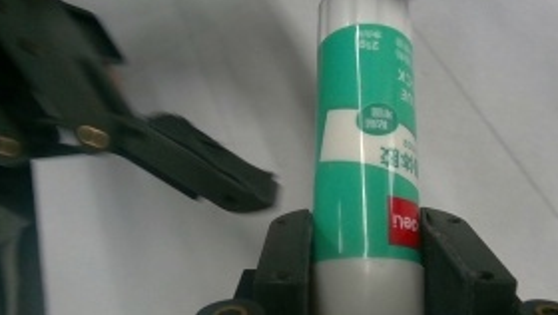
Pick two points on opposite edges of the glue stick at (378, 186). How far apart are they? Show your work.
True span ≈ 1.9 cm
Edges: (315, 186), (417, 186)
Span in the image = 417 - 315 = 102 px
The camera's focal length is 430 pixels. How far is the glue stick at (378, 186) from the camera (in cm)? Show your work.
Depth = focal length × true span / span in the image = 430 × 1.9 / 102 = 8.0 cm
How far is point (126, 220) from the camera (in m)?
0.196
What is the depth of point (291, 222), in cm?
8.9
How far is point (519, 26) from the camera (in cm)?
16.6
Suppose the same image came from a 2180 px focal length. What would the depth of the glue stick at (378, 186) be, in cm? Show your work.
Depth = focal length × true span / span in the image = 2180 × 1.9 / 102 = 40.6 cm
